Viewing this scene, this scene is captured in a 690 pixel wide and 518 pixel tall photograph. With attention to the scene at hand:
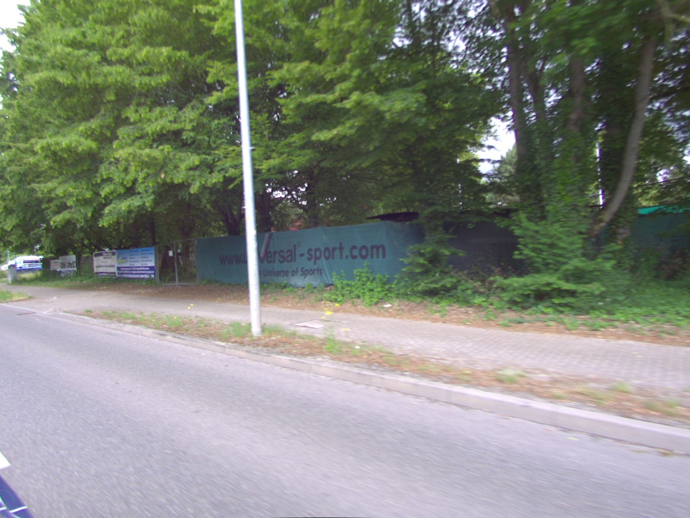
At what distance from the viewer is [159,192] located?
37.2ft

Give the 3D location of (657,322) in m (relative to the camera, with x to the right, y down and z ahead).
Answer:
(5.04, 0.99, 7.22)

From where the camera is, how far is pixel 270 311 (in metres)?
11.1

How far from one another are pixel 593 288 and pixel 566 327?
39.2 inches

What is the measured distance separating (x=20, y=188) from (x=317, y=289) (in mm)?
14476

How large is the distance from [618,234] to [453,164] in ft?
14.3

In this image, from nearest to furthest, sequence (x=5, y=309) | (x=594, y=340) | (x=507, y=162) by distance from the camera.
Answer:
(x=594, y=340) → (x=507, y=162) → (x=5, y=309)

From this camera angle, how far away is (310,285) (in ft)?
44.6

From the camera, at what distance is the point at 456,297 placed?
9.88 meters

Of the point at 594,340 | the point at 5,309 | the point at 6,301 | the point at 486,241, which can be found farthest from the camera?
the point at 6,301

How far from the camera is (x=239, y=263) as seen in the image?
16.1 metres

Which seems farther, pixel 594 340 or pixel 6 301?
pixel 6 301

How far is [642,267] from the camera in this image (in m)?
10.3

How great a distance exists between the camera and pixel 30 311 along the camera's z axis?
1444 centimetres

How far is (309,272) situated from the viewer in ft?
44.6

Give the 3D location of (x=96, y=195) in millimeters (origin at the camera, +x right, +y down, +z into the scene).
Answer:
(-7530, -1860, 12686)

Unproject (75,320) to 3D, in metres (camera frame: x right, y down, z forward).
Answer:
(-7.35, 1.62, 11.38)

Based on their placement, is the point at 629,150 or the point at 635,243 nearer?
the point at 629,150

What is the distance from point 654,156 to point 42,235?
2798 centimetres

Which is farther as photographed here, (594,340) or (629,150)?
(629,150)

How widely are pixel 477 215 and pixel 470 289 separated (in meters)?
1.70

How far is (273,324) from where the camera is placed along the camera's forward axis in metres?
8.93

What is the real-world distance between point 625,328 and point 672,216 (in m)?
8.94
